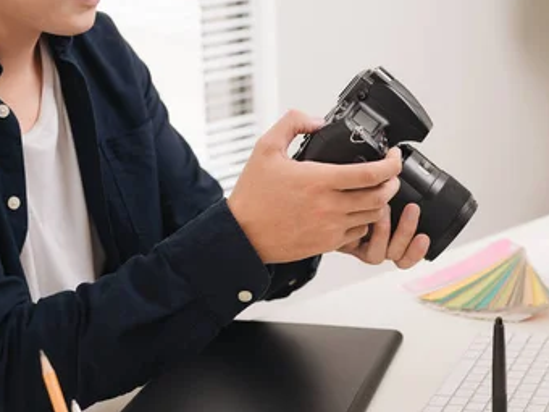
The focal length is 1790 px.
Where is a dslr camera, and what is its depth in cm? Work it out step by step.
Location: (385, 130)
Opposite edges: (341, 94), (460, 230)
Apparent span = sqrt((460 - 341)^2 + (230 - 94)^2) = 181 px
Physical span: about 17.2 cm
Depth = focal length * physical span / apparent span = 1790 * 17.2 / 181 = 170.1 cm
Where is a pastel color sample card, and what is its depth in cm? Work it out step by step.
Location: (486, 285)
Opposite edges: (406, 286), (544, 285)
Apparent span = sqrt((544 - 406)^2 + (286 - 285)^2) = 138 px
Physical span: about 15.7 cm
Depth = focal length * physical span / apparent span = 1790 * 15.7 / 138 = 203.6 cm
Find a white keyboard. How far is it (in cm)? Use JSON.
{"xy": [473, 396], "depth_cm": 175.1}
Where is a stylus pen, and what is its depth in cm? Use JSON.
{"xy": [499, 407], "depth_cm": 153.5}
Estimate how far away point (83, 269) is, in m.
1.974
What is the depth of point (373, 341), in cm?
187.1
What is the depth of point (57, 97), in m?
1.945
